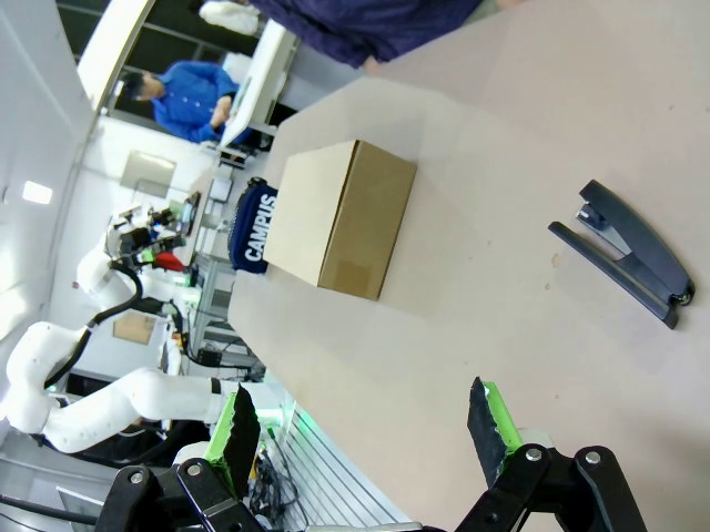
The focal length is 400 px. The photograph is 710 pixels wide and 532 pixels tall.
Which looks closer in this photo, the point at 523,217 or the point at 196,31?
the point at 523,217

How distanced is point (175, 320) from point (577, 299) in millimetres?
2571

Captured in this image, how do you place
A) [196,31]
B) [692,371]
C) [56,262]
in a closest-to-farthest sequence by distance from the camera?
[692,371], [56,262], [196,31]

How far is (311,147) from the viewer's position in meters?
0.854

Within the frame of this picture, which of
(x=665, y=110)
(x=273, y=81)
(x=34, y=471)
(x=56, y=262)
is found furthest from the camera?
(x=56, y=262)

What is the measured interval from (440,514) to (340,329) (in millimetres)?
307

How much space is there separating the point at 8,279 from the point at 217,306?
2772 millimetres

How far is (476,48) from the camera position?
0.442 m

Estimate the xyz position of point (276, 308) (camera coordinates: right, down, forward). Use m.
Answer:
(-0.162, 0.065, 0.816)

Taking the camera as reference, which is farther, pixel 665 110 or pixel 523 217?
pixel 523 217

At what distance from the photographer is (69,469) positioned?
2792 millimetres

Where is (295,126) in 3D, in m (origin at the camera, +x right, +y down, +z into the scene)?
(-0.155, -0.387, 0.988)

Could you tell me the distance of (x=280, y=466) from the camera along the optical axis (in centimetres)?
94.9

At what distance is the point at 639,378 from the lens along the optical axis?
0.728 ft

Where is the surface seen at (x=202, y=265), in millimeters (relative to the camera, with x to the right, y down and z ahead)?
(-1011, -75, 2540)

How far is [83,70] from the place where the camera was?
4.519 meters

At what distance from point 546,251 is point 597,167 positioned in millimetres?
84

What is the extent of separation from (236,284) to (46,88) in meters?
3.454

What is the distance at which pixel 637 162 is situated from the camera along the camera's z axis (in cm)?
25.0

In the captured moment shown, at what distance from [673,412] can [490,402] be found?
175 millimetres

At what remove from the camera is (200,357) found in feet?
7.452

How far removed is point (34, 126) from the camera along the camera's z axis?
9.058ft
